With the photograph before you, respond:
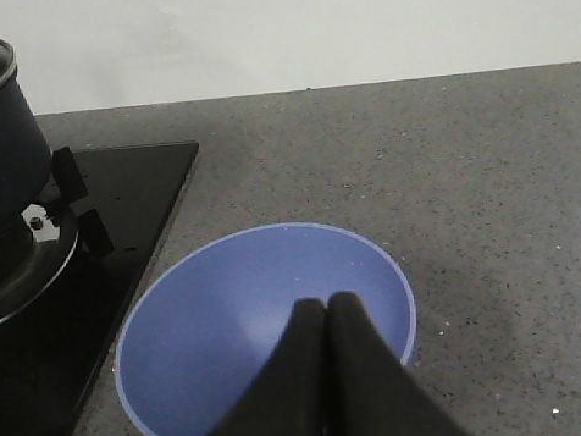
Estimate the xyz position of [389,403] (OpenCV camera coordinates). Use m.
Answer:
(0.013, 0.024, 0.078)

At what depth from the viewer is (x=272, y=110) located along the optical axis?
24.88 inches

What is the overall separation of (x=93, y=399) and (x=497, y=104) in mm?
428

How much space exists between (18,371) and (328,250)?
21.5 cm

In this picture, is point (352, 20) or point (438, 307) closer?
point (438, 307)

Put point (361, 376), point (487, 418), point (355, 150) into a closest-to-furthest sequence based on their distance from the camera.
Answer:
1. point (361, 376)
2. point (487, 418)
3. point (355, 150)

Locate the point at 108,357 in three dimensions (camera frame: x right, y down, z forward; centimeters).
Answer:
(-11.7, 8.9, 40.3)

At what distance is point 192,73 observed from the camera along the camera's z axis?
661 millimetres

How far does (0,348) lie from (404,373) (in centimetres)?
40.1

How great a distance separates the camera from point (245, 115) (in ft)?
2.07

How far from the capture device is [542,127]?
0.52m

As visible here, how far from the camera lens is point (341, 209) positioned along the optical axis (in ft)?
1.57

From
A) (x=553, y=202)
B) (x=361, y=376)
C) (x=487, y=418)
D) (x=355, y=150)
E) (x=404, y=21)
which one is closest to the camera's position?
(x=361, y=376)

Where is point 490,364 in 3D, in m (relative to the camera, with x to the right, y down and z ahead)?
(0.114, 0.083, 0.342)

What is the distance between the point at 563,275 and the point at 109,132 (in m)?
0.48

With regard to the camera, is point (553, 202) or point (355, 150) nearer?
point (553, 202)

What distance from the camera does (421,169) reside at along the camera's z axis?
504mm

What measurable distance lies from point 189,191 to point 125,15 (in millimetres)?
222

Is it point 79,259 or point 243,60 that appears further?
point 243,60

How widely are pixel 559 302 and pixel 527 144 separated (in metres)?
0.18

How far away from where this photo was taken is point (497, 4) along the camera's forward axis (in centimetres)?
57.3

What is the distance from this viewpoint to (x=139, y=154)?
1.947 feet

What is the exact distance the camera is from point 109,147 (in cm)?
62.5
